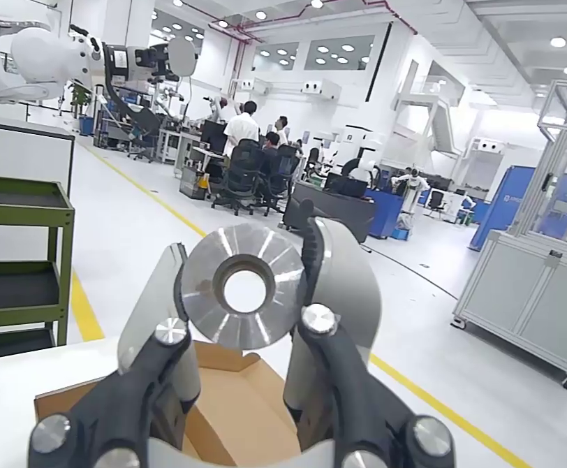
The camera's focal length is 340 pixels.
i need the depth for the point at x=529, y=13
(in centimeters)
around 382.8 centimeters
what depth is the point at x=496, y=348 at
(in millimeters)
around 2335 millimeters
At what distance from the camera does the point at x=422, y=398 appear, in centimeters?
around 165.3 centimeters
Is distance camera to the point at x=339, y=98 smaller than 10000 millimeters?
yes
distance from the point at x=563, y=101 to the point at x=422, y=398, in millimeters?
around 2281 millimeters
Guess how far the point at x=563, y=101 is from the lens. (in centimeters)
around 237.0 centimeters
